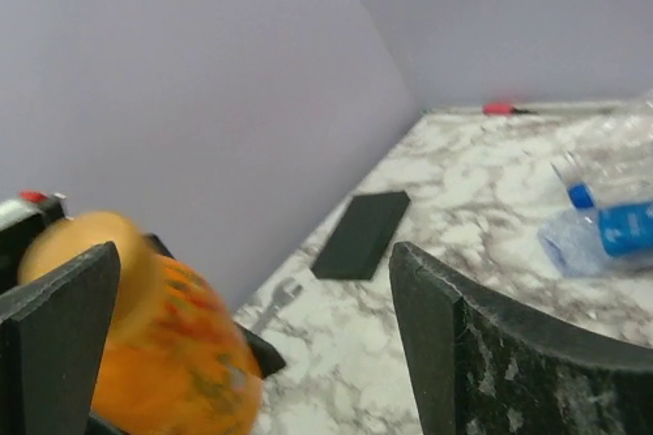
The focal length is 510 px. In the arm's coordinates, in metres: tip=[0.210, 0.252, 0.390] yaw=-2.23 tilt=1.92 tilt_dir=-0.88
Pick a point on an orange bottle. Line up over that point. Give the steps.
Orange bottle: pixel (179, 382)
Going straight down, the gripper lands: below the image
Offset right in the image ~ -0.053 m
Offset up in the image ~ 0.006 m
Image right, in the arm's axes = (cos(yaw), sin(yaw)) = (cos(-2.23), sin(-2.23)) = (-0.612, -0.790)
Image up, in the arm's axes = (-sin(yaw), cos(yaw)) = (0.790, -0.612)
Move = offset right * image right + offset up * image up = -0.053 * (-0.612, -0.790) + 0.006 * (0.790, -0.612) = (0.037, 0.038) m
Goal = tip + move = (0.210, 0.252) + (0.037, 0.038) = (0.247, 0.290) m
Distance to move = sqrt(0.037**2 + 0.038**2) = 0.053 m
Lined up to begin with (within 0.02 m)? 0.053 >= 0.02, so no
